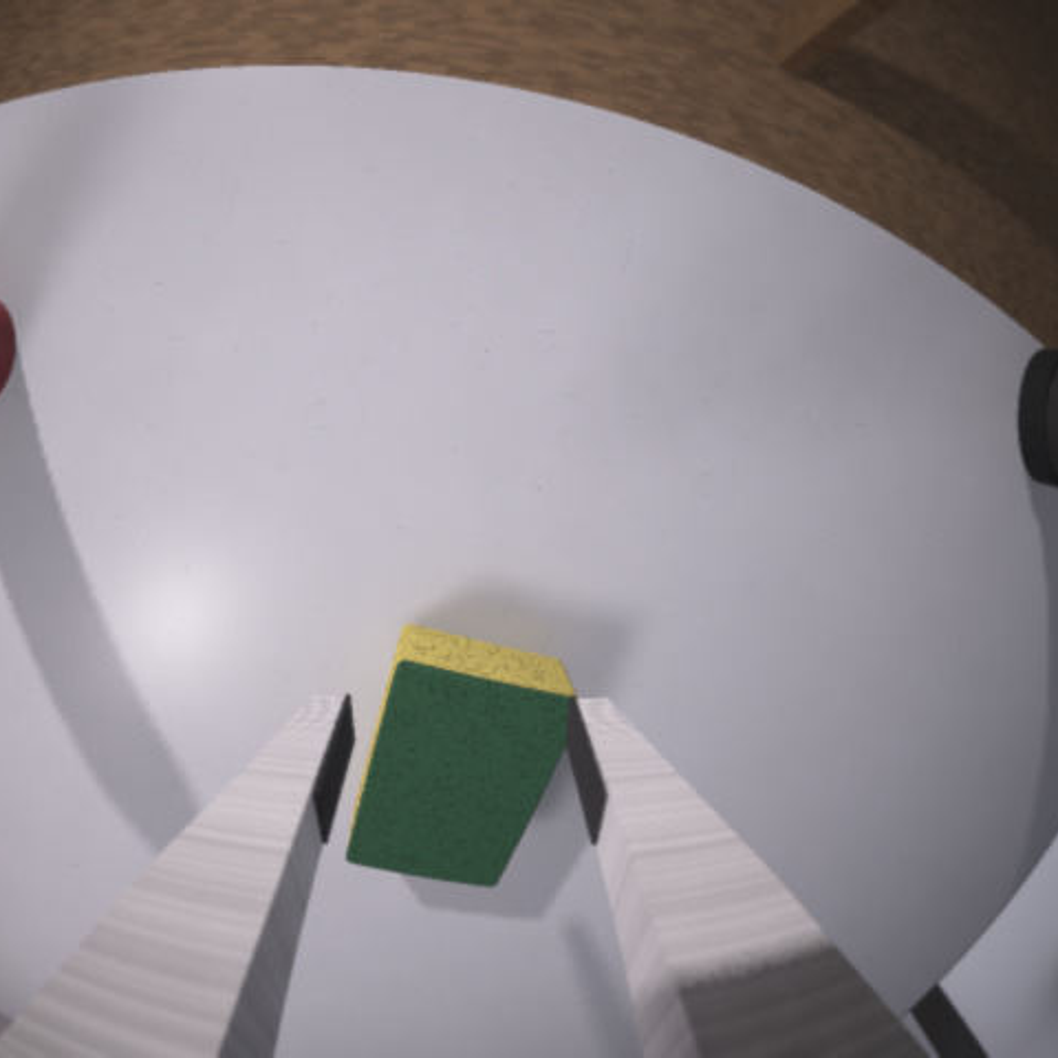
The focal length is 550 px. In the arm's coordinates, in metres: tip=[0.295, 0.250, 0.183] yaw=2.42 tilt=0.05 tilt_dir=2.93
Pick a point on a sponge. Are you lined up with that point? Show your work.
Sponge: at (457, 757)
Where the gripper would land: (450, 564)
Gap right in the image: about 0.002 m
Gap up in the image: about -0.065 m
Image right, in the arm's axes = (cos(yaw), sin(yaw)) = (cos(2.42), sin(2.42)) = (-0.751, 0.661)
Image up, in the arm's axes = (-sin(yaw), cos(yaw)) = (-0.661, -0.751)
Move = gap right * image right + gap up * image up = 0.002 * (-0.751, 0.661) + (-0.065) * (-0.661, -0.751) = (0.041, 0.050) m
Target = tip + move = (0.295, 0.250) + (0.041, 0.050) = (0.336, 0.300) m
Distance to move = sqrt(0.041^2 + 0.050^2) = 0.065 m
Lined up (within 0.02 m)? 0.065 >= 0.02, so no
